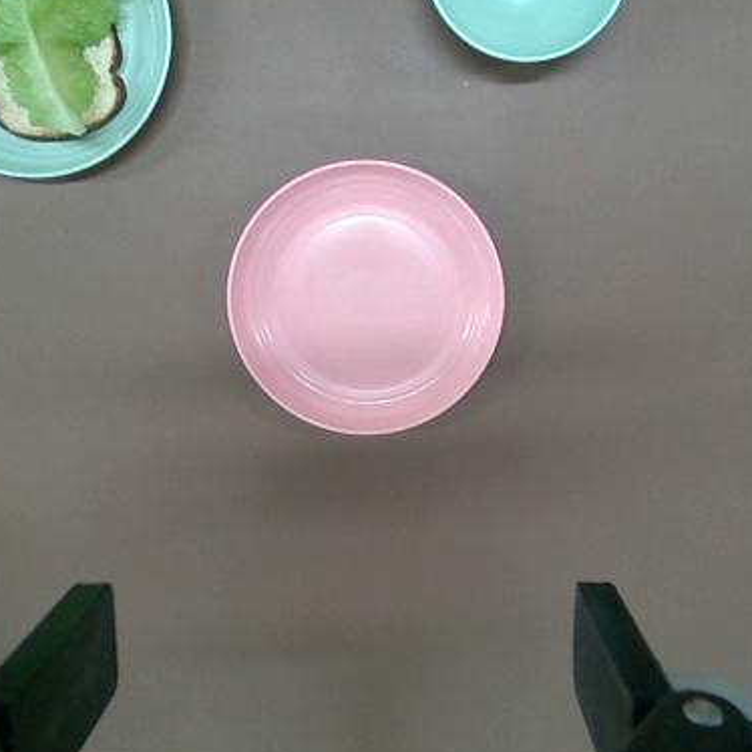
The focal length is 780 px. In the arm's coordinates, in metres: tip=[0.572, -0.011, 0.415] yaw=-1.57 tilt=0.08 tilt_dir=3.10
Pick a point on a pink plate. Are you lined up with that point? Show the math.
Pink plate: at (364, 272)
Where the gripper would land: (384, 295)
Offset right in the picture: about -0.014 m
Offset up in the picture: about 0.017 m
Picture right, in the arm's axes = (cos(yaw), sin(yaw)) = (cos(-1.57), sin(-1.57)) = (0.001, -1.000)
Picture up, in the arm's axes = (-sin(yaw), cos(yaw)) = (1.000, 0.001)
Move = offset right * picture right + offset up * picture up = -0.014 * (0.001, -1.000) + 0.017 * (1.000, 0.001) = (0.017, 0.014) m
Goal = tip + move = (0.572, -0.011) + (0.017, 0.014) = (0.589, 0.003) m
Length of the move = sqrt(0.017^2 + 0.014^2) = 0.022 m
Lined up (within 0.02 m)? 0.022 >= 0.02, so no
